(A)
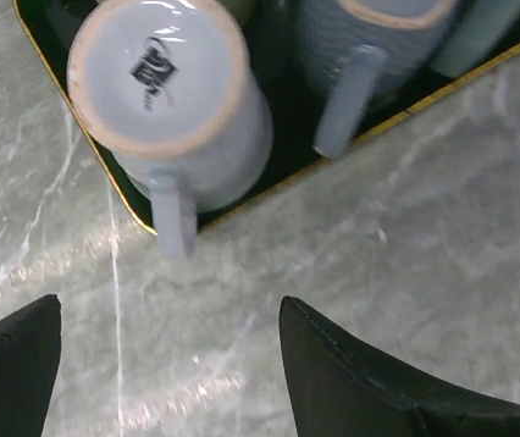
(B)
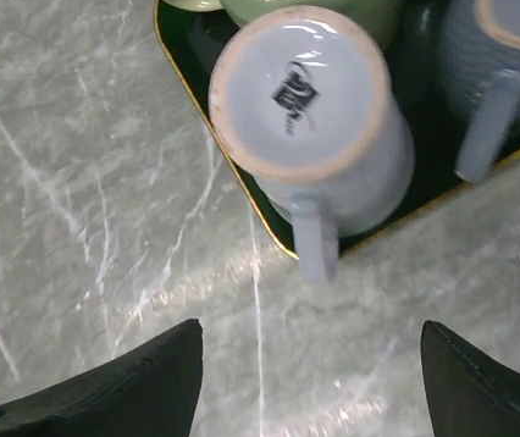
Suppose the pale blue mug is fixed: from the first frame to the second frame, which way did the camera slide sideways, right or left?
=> Left.
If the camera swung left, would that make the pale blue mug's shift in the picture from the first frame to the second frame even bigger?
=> Yes.
